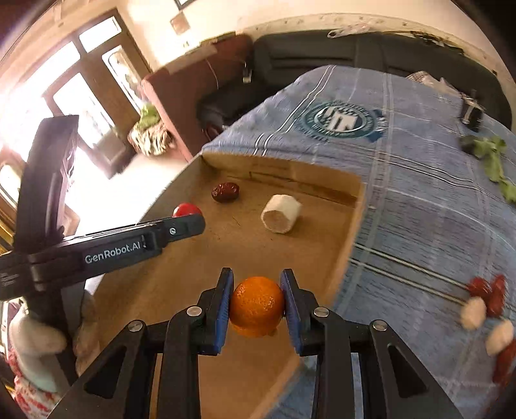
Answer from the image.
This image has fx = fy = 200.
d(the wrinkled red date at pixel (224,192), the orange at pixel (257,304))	6 inches.
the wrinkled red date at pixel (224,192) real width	1 inch.
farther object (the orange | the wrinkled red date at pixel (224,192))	The wrinkled red date.
